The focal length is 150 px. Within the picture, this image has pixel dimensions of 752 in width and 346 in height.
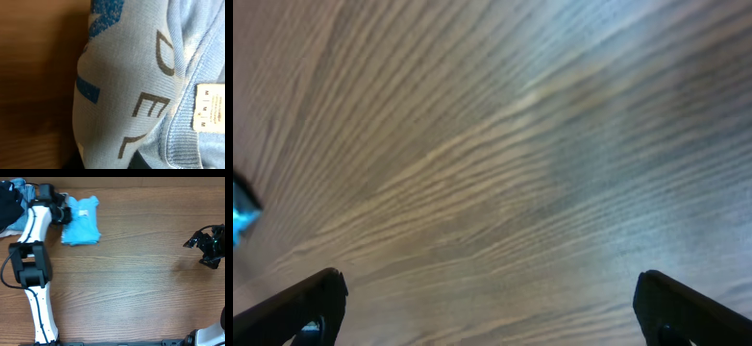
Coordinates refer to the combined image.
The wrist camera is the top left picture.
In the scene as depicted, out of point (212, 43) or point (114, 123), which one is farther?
point (212, 43)

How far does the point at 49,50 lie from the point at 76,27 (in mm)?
28

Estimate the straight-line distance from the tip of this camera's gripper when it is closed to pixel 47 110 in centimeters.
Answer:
5.0

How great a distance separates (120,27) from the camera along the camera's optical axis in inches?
2.55

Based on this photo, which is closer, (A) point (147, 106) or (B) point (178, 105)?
(A) point (147, 106)

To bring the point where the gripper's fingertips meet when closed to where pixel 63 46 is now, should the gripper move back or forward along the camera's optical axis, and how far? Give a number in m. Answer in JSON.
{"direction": "forward", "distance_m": 0.021}

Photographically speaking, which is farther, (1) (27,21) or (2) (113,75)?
(1) (27,21)

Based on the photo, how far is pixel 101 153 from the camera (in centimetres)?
6.7

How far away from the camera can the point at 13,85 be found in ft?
0.35

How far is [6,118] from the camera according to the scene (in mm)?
106

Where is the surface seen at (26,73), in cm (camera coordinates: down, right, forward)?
(-0.8, -6.3, 10.9)

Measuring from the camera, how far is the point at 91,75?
0.07 metres

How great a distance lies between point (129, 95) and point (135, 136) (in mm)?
20

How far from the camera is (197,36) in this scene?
0.495 ft

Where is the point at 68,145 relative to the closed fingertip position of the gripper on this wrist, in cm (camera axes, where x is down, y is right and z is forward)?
(1.4, -3.0, 2.2)

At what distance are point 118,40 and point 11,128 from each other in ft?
0.33

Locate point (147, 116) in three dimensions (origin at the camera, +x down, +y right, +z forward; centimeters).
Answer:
(1.5, 1.6, 7.1)

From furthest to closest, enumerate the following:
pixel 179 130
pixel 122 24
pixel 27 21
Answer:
1. pixel 179 130
2. pixel 27 21
3. pixel 122 24

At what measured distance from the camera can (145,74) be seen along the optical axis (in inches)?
2.61

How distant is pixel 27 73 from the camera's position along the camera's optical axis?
10.9cm

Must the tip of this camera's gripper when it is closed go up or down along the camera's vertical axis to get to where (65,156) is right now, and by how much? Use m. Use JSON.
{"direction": "down", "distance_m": 0.023}

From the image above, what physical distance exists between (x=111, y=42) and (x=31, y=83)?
0.08m

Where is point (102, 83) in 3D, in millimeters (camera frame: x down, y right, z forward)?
(0, -4, 66)

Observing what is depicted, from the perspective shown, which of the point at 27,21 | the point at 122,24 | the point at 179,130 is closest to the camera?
the point at 122,24

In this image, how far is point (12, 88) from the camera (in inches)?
4.19

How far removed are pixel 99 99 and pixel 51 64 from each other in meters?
0.07

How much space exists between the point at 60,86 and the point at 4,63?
42mm
